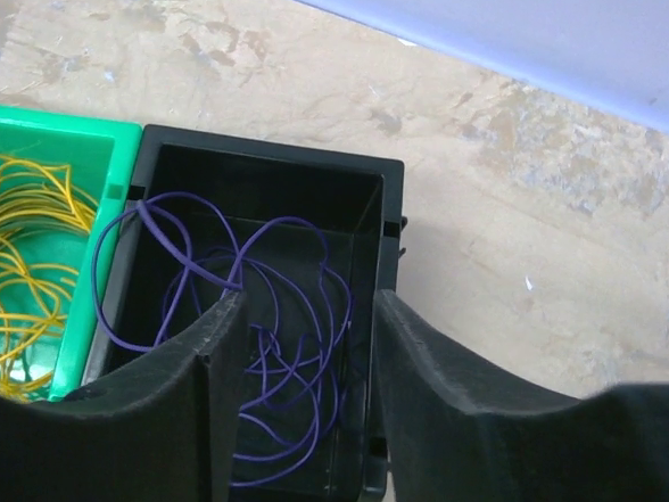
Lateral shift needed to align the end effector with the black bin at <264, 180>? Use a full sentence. Measured left/right from the fingertips, the black bin at <264, 180> sits 2.3cm to the left.
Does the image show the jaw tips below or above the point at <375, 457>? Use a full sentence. The jaw tips appear above the point at <375, 457> in the image.
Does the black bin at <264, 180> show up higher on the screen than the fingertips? Yes.
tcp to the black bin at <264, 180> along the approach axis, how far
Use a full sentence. The along-axis distance from the fingertips to the black bin at <264, 180> works out to 9.5cm.
